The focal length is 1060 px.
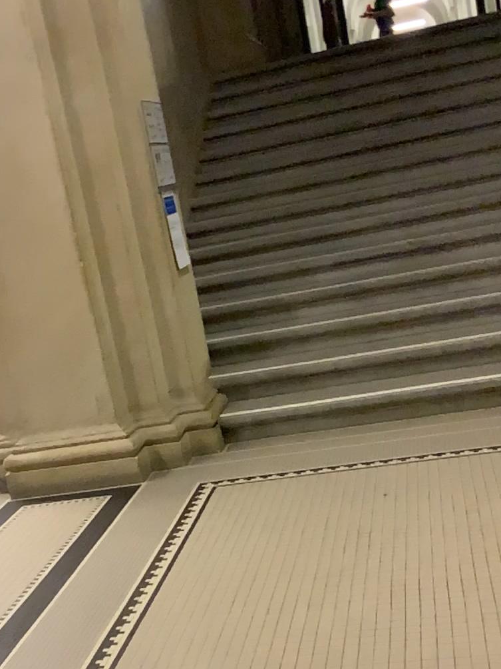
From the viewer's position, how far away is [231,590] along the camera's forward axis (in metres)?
3.66

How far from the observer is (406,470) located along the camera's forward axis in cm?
468

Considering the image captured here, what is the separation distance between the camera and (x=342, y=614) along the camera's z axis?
3287 mm

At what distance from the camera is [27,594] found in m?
3.94

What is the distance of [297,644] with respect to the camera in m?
3.13

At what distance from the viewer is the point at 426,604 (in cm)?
325

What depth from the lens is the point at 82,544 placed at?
14.5ft
